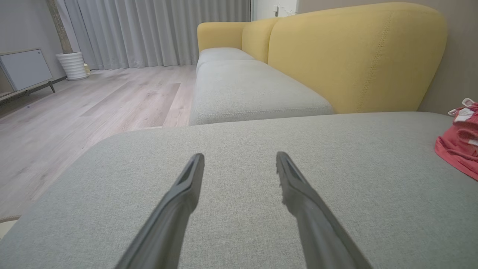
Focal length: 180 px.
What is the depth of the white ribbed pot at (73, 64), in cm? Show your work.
Actual size ~ 27.6 cm
Endpoints: (63, 68), (83, 62)
Size in the image = sqrt((83 - 63)**2 + (68 - 62)**2) = 21 px
Depth = focal length * actual size / size in the image = 180 * 27.6 / 21 = 236.6 cm
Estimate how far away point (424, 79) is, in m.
0.622
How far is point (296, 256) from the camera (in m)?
0.198
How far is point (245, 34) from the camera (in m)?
2.317
